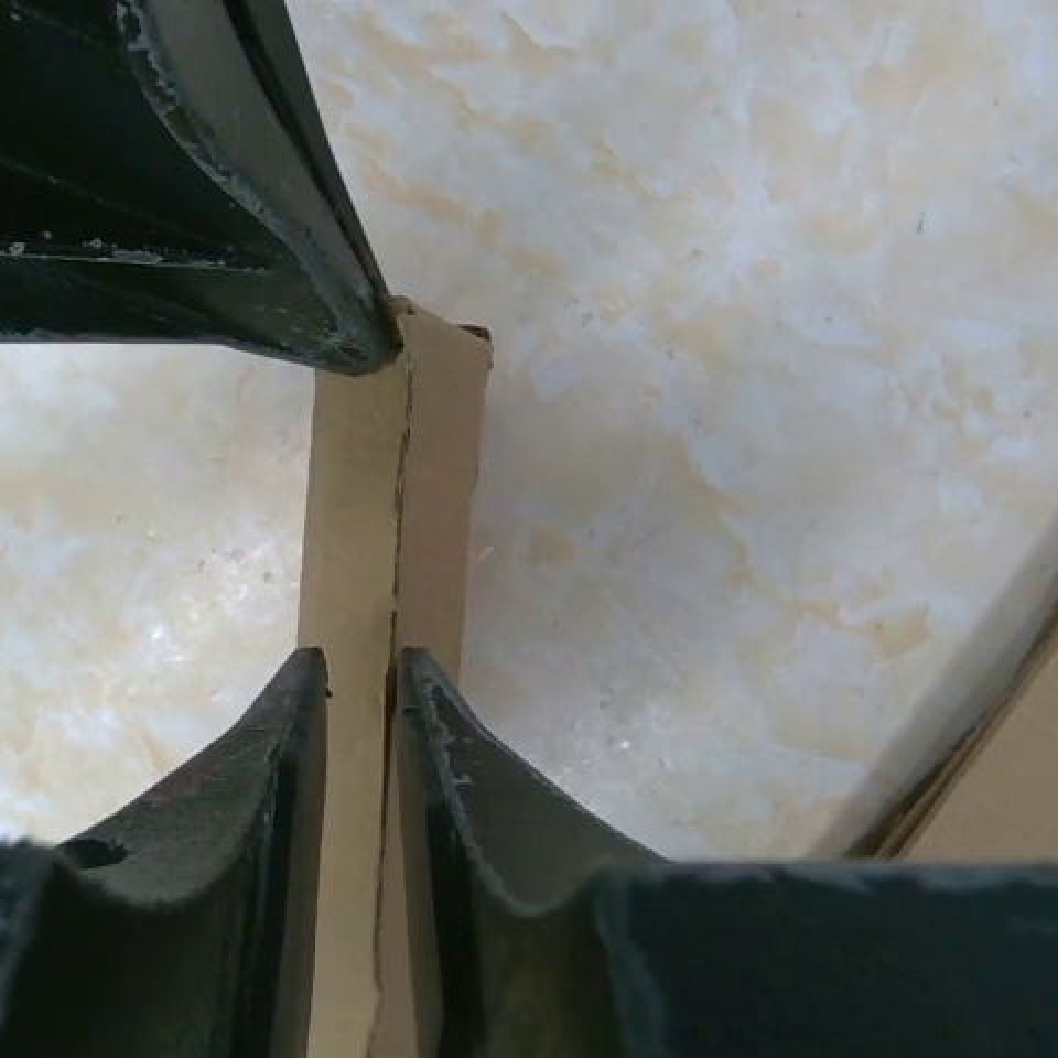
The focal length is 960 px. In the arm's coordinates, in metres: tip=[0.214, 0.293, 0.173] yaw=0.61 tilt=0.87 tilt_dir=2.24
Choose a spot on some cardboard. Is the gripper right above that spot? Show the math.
Cardboard: at (397, 419)
Spot straight below the gripper: (375, 647)
Offset right in the picture ~ 0.004 m
Offset up in the picture ~ 0.041 m
Picture right, in the arm's axes = (cos(yaw), sin(yaw)) = (cos(0.61), sin(0.61)) = (0.820, 0.573)
Picture up, in the arm's axes = (-sin(yaw), cos(yaw)) = (-0.573, 0.820)
Move = offset right * picture right + offset up * picture up = 0.004 * (0.820, 0.573) + 0.041 * (-0.573, 0.820) = (-0.020, 0.036) m
New position = tip + move = (0.214, 0.293) + (-0.020, 0.036) = (0.194, 0.329) m
Distance to move = sqrt((-0.020)**2 + 0.036**2) = 0.041 m
Lined up (within 0.02 m)? 0.041 >= 0.02, so no
